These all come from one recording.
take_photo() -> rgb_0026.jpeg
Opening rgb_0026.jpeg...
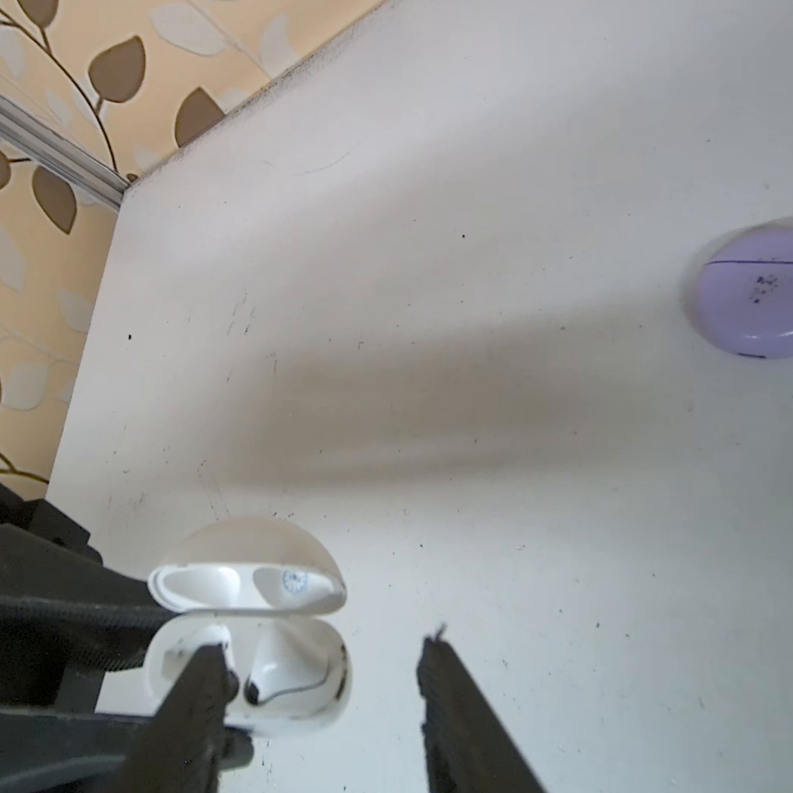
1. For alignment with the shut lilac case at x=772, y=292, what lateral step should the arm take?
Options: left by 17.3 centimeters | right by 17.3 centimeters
right by 17.3 centimeters
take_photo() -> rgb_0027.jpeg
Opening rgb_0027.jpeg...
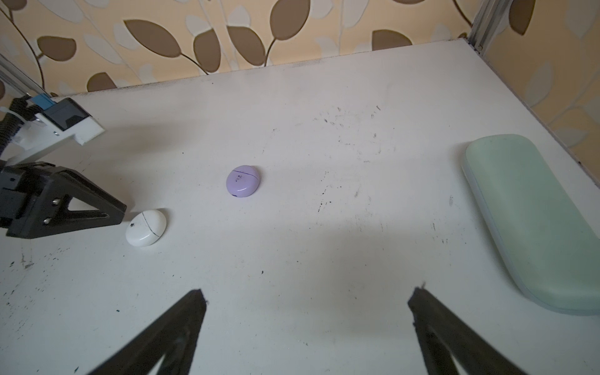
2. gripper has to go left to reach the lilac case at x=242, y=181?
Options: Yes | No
Yes
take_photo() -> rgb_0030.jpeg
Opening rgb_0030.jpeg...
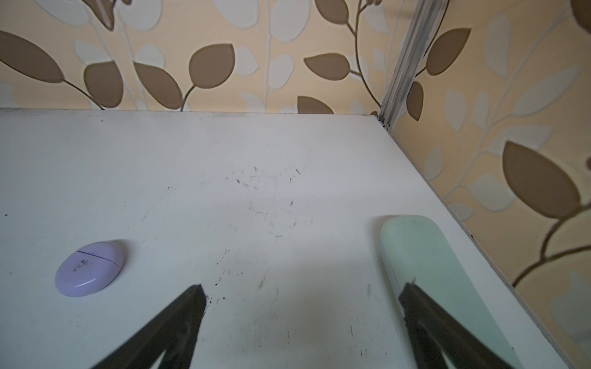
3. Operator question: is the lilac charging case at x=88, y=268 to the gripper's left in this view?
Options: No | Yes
Yes
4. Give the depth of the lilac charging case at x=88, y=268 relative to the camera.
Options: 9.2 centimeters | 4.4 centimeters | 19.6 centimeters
19.6 centimeters
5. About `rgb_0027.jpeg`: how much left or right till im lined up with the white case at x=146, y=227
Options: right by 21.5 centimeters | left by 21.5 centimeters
left by 21.5 centimeters
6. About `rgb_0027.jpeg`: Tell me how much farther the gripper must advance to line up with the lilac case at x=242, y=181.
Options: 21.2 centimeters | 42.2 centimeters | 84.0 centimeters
21.2 centimeters
